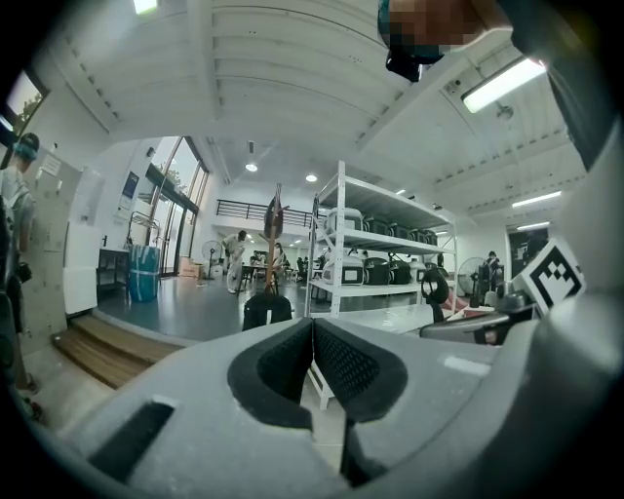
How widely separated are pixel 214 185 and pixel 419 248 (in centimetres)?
777.3

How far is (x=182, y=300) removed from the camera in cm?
211.9

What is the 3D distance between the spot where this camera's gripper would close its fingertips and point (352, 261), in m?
1.17

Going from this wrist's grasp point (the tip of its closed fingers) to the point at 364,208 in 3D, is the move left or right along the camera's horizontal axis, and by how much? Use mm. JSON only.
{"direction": "right", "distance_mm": 590}

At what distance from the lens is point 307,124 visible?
5.066 ft

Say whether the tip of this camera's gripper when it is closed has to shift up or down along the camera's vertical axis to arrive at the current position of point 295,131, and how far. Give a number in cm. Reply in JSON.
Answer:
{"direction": "up", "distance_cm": 153.8}

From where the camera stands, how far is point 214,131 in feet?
4.46

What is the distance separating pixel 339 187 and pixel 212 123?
1788 millimetres

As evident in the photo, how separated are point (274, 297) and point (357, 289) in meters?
0.57

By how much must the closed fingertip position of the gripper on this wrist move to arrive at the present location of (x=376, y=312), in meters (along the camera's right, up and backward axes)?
(0.813, -0.787, -1.582)

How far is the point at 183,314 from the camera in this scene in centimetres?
165.0

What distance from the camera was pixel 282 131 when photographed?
155.4 cm

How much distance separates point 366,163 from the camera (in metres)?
2.10

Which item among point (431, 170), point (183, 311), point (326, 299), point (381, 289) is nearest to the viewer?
point (381, 289)

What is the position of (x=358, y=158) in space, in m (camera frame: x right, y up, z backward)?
(0.708, 1.359, -2.012)

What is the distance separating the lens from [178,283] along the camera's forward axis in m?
3.20

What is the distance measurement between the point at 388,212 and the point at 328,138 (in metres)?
1.29

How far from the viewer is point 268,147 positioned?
4595mm

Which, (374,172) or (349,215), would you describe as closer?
(349,215)

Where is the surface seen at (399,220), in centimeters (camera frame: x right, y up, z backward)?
(121.4, 36.0, -186.4)

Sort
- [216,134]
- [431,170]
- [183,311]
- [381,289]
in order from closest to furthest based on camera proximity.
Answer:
[381,289] → [216,134] → [183,311] → [431,170]

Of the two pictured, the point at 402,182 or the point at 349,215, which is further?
the point at 402,182

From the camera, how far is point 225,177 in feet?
20.21

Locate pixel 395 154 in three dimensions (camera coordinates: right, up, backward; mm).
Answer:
(1322, 1468, -1935)

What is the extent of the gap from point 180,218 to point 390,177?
615.4 centimetres

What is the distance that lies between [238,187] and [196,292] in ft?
18.78
